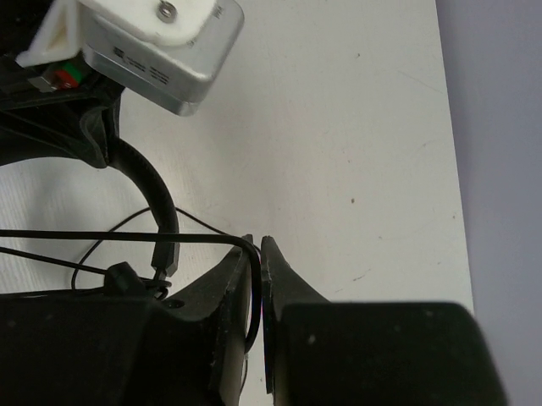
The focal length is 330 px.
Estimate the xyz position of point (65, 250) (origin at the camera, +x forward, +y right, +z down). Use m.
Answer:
(0.335, -0.210, 0.044)

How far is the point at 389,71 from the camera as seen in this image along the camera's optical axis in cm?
48.6

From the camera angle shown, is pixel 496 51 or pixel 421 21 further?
pixel 421 21

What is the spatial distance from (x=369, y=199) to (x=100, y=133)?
0.373m

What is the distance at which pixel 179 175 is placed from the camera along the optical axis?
0.377 meters

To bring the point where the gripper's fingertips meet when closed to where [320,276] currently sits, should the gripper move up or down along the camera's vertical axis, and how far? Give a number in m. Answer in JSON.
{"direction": "down", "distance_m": 0.076}

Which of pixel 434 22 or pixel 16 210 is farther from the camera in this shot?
pixel 434 22

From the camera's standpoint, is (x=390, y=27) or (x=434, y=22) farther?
(x=434, y=22)

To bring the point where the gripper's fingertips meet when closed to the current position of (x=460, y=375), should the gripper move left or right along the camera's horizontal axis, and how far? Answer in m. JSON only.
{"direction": "right", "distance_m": 0.024}

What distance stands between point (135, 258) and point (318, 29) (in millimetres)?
371

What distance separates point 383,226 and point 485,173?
0.193m

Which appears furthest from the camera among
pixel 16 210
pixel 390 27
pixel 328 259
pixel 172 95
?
pixel 390 27

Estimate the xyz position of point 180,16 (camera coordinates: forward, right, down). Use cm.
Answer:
(9.6, -2.6, -5.6)

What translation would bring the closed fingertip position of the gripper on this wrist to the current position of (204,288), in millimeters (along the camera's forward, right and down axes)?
(-61, -11, 5)

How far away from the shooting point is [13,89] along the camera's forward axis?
137 millimetres

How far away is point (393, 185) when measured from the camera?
0.494 meters

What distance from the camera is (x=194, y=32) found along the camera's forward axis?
0.325 ft

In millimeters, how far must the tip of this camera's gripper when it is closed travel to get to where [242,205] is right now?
259

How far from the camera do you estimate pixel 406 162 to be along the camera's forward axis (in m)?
0.502

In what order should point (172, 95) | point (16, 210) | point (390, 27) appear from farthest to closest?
point (390, 27) > point (16, 210) > point (172, 95)

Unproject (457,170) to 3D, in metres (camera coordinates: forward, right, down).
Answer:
(0.544, 0.308, -0.062)

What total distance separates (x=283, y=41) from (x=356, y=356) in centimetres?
45.2

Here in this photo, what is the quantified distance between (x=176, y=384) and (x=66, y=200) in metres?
0.362

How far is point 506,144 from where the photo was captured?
1.572 ft

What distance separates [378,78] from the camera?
1.573ft

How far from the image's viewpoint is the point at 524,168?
1.524 feet
